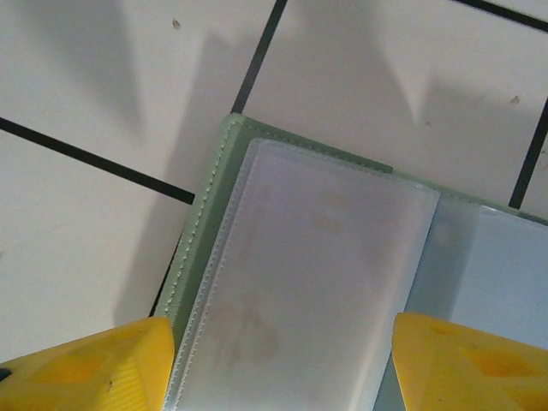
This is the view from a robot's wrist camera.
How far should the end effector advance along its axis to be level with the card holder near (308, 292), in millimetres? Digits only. 21
